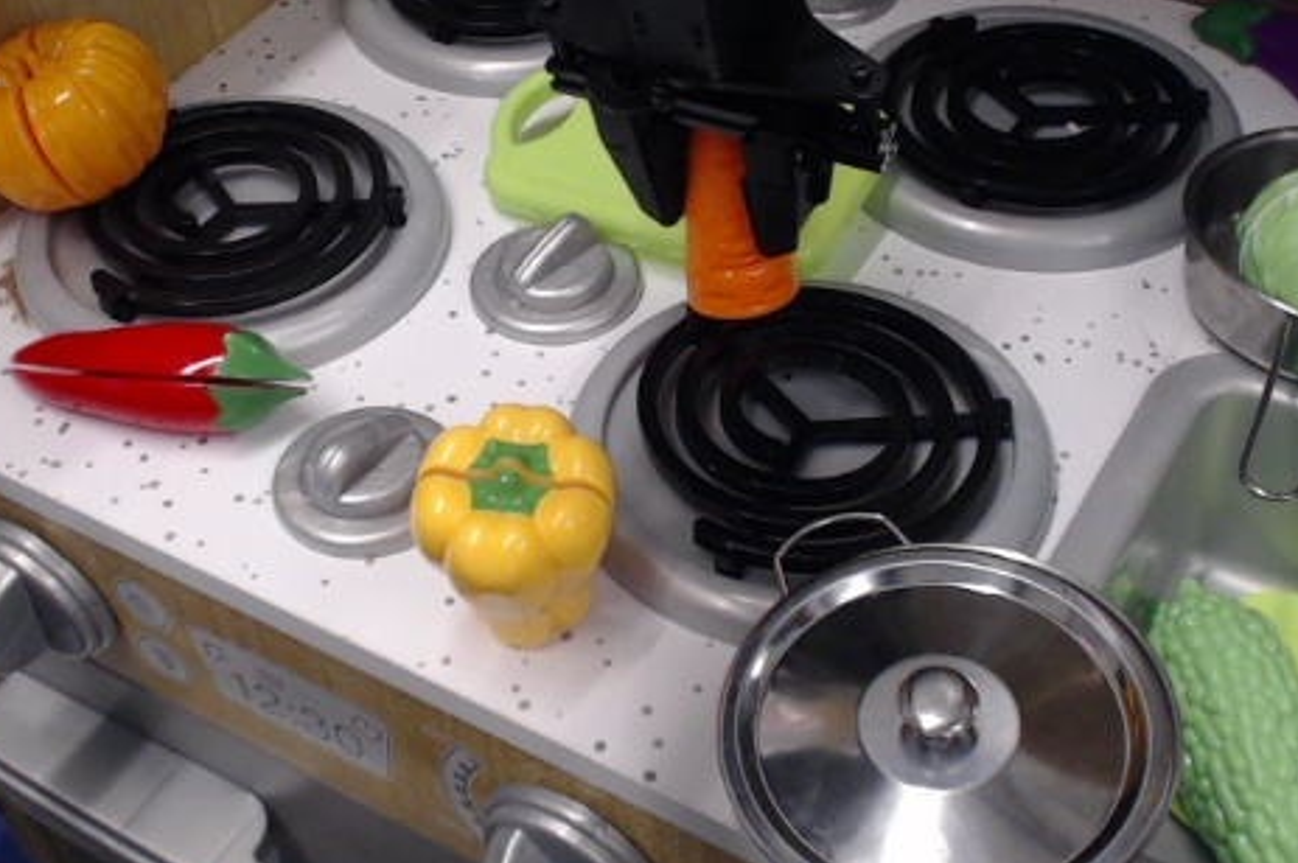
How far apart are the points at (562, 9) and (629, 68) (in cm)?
2.3
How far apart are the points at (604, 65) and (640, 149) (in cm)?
2.5
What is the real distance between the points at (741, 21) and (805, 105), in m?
0.027
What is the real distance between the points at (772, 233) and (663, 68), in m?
0.057
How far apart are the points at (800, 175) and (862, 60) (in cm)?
3.4
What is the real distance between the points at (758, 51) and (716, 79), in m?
0.013
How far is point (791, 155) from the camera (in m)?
0.430
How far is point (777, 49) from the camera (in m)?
0.427
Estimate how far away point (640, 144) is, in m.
0.462
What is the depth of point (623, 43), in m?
0.438
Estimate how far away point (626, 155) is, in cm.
46.5
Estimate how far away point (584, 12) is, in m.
0.448
